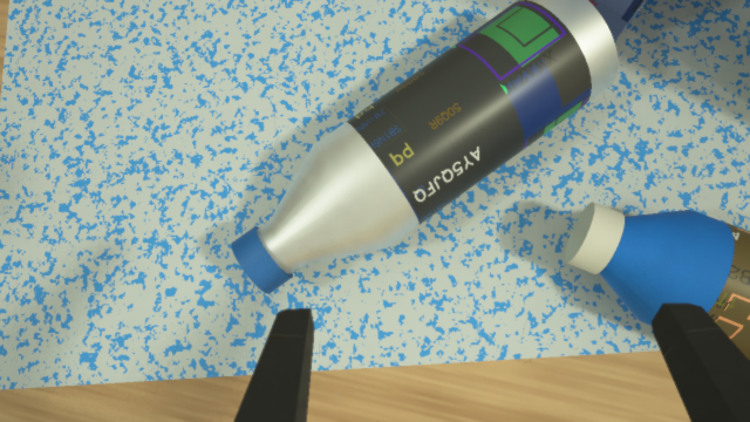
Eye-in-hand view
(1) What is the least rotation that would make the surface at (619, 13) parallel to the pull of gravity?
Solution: 0°.
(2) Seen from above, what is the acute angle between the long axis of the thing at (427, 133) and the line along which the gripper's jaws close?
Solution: 35°.
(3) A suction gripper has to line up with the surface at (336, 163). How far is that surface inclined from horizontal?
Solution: 15°.
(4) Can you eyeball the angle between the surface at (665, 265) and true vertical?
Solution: 58°.
